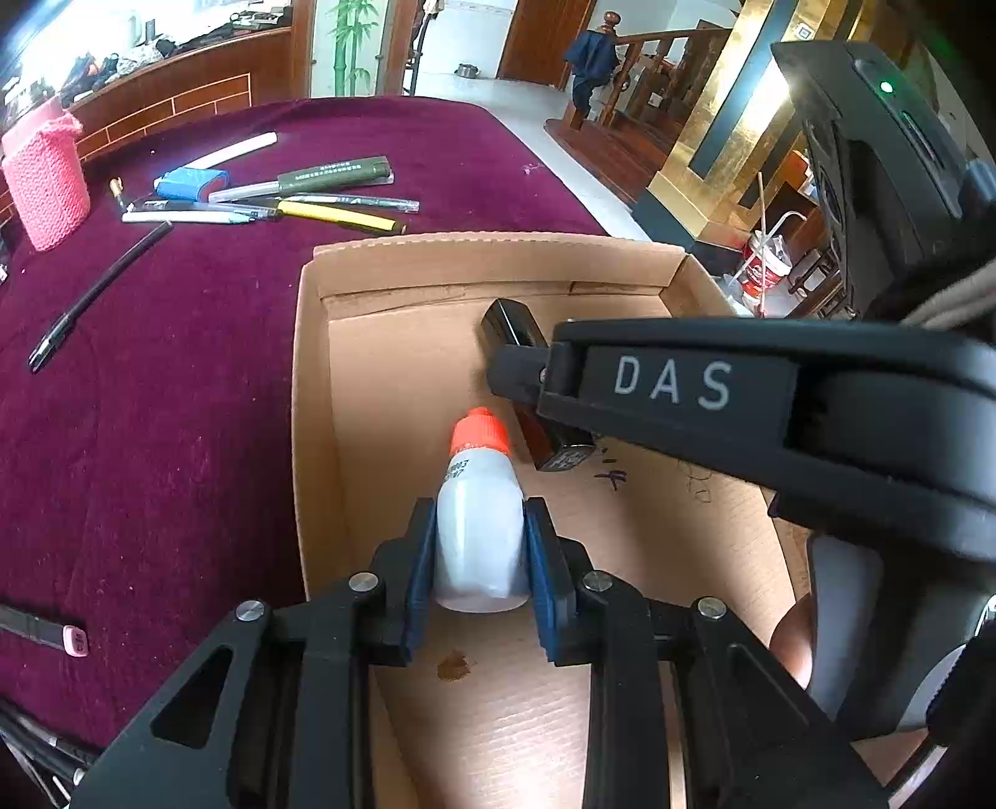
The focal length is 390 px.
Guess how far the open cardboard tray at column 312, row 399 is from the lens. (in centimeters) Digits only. 12.5
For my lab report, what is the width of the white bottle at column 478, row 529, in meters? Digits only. 0.025
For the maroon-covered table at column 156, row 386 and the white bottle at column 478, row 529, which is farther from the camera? maroon-covered table
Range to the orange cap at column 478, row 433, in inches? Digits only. 5.0
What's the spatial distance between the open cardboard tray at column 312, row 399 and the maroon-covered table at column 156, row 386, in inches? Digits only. 3.8
